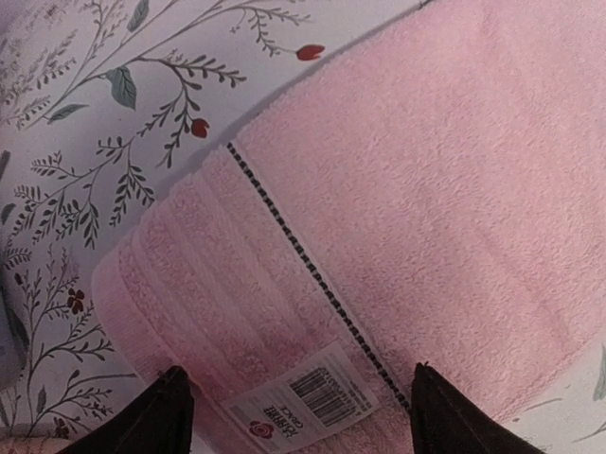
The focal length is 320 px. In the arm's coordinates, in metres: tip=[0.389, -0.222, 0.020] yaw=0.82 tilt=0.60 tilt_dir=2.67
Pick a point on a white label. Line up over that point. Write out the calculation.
White label: pixel (323, 396)
Where the gripper would land: (301, 384)
Offset right in the image ≈ 0.007 m
Offset up in the image ≈ -0.006 m
Image right, in the arm's axes = (cos(yaw), sin(yaw)) = (cos(0.82), sin(0.82)) = (0.682, 0.731)
Image up, in the arm's axes = (-sin(yaw), cos(yaw)) = (-0.731, 0.682)
Move = offset right × image right + offset up × image up = 0.007 × (0.682, 0.731) + (-0.006) × (-0.731, 0.682) = (0.009, 0.001) m
Goal = tip + move = (0.389, -0.222) + (0.009, 0.001) = (0.398, -0.221) m
Length of the move = √(0.009² + 0.001²) = 0.009 m
Lined up already (within 0.02 m)? 0.009 < 0.02, so yes
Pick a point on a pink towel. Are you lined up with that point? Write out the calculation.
Pink towel: pixel (413, 200)
Where the gripper would land: (301, 384)
Offset right in the image ≈ 0.037 m
Offset up in the image ≈ 0.061 m
Image right, in the arm's axes = (cos(yaw), sin(yaw)) = (cos(0.82), sin(0.82)) = (0.682, 0.731)
Image up, in the arm's axes = (-sin(yaw), cos(yaw)) = (-0.731, 0.682)
Move = offset right × image right + offset up × image up = 0.037 × (0.682, 0.731) + 0.061 × (-0.731, 0.682) = (-0.019, 0.069) m
Goal = tip + move = (0.389, -0.222) + (-0.019, 0.069) = (0.370, -0.153) m
Length of the move = √((-0.019)² + 0.069²) = 0.072 m
Lined up (within 0.02 m)? 0.072 ≥ 0.02, so no
